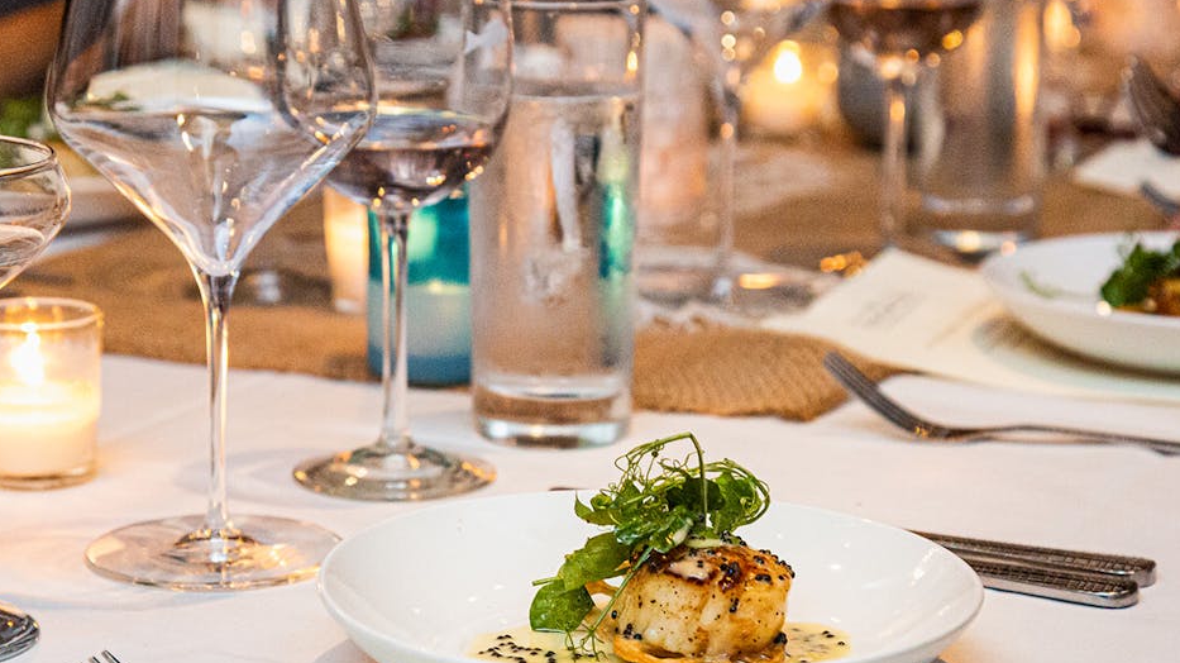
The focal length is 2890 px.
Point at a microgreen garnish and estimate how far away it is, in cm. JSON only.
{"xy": [646, 524], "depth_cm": 81.4}
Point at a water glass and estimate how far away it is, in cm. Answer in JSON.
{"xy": [558, 227], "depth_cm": 105.1}
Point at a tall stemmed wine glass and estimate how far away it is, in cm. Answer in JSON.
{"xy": [417, 124], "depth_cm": 98.4}
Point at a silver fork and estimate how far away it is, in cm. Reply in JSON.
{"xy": [1064, 434], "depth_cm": 108.4}
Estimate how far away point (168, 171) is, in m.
0.874
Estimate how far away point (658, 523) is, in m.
0.814
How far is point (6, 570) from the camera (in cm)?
90.6
